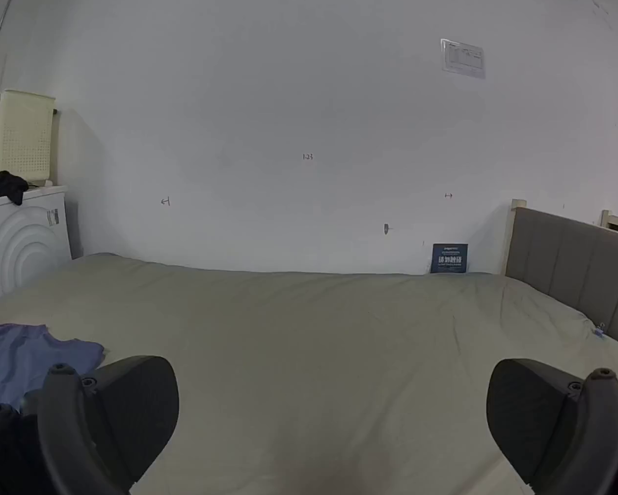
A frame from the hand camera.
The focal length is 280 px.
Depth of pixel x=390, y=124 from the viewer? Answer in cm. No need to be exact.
102

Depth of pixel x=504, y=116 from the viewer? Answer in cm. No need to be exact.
96

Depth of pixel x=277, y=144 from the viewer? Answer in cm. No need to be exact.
106

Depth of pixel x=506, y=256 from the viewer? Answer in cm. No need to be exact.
107

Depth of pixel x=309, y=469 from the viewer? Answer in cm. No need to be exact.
33

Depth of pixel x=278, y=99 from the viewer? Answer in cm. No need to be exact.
102

